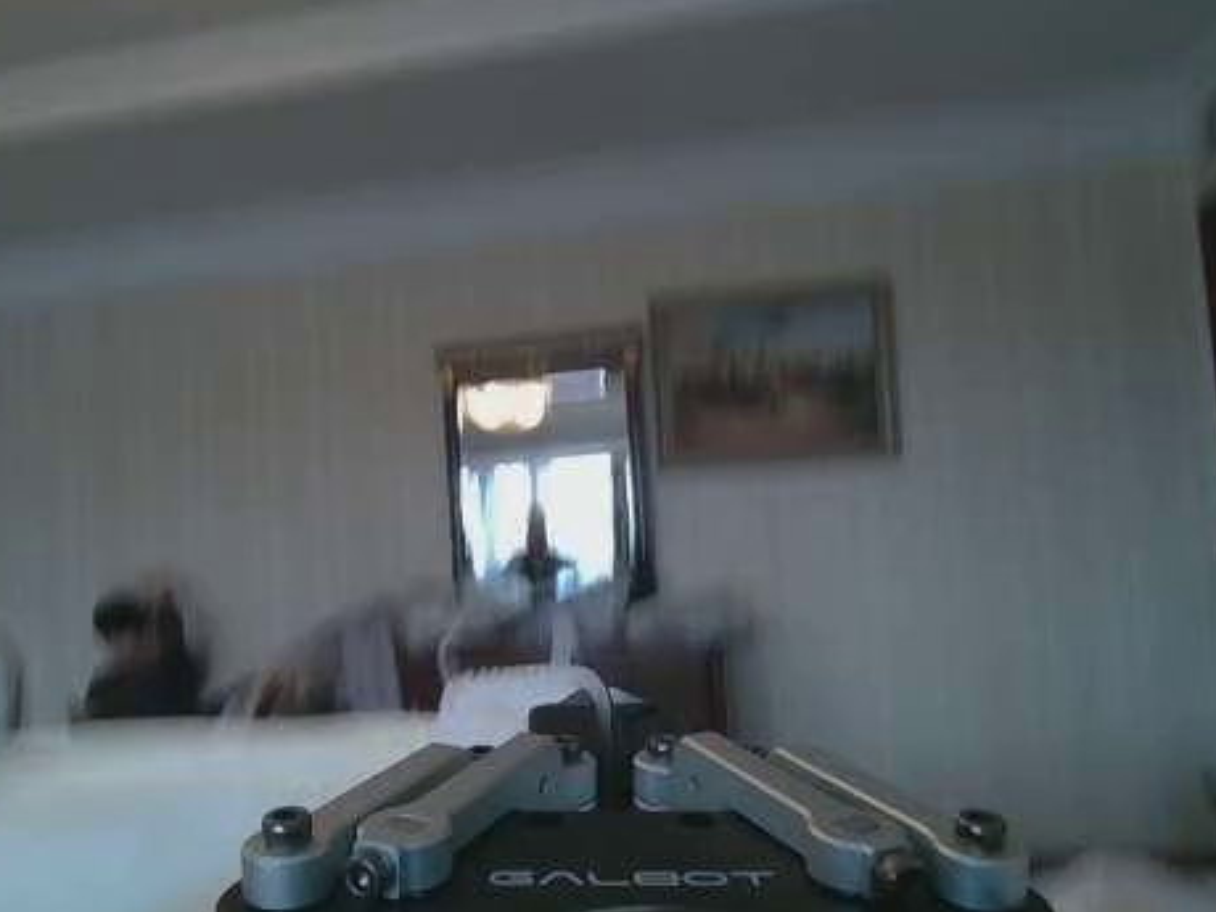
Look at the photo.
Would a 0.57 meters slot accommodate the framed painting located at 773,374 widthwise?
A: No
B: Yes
A: No

